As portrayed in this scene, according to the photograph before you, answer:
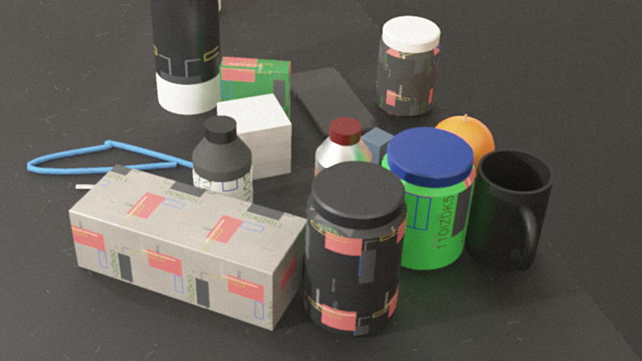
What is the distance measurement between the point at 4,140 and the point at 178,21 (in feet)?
0.776

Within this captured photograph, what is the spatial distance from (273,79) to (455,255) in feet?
0.940

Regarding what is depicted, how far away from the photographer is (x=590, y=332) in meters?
0.794

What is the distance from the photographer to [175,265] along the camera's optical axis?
0.783 metres

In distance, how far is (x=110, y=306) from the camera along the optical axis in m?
0.799

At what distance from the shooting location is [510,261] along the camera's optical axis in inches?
33.31

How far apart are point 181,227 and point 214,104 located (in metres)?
0.307

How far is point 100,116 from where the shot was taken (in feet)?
3.413

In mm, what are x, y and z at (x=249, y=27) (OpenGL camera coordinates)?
(-98, 209, -1226)

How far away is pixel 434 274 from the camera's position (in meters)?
0.846

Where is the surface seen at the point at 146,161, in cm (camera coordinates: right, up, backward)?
(-19.0, 2.1, -97.4)

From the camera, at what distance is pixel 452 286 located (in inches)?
32.83

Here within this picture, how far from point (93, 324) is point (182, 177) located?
0.221m

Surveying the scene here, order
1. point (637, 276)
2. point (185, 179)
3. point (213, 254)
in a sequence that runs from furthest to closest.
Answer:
point (637, 276) > point (185, 179) > point (213, 254)

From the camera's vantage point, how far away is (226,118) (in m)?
0.837

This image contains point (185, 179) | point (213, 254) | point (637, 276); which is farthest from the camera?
point (637, 276)

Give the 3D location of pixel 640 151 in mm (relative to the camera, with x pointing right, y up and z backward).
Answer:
(767, 69, -2157)

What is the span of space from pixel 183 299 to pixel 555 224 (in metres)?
1.284

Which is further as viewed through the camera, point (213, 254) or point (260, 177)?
point (260, 177)

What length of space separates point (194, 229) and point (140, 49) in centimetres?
45.9

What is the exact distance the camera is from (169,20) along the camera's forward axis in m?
0.979
